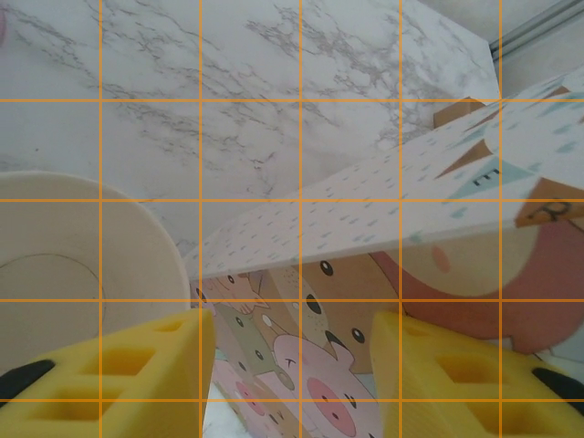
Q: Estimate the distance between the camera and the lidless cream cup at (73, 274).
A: About 201 millimeters.
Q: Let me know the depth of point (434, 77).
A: About 555 millimeters.
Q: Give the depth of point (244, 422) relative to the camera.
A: About 266 millimeters.
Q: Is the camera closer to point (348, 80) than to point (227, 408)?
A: No.
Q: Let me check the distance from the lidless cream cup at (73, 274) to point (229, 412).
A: About 155 millimeters.
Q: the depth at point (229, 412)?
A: About 269 millimeters.
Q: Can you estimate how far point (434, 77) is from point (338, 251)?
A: About 552 millimeters.
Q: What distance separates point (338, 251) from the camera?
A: About 99 millimeters.
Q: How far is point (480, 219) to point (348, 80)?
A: About 404 millimeters.
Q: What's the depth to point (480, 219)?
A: About 66 millimeters.
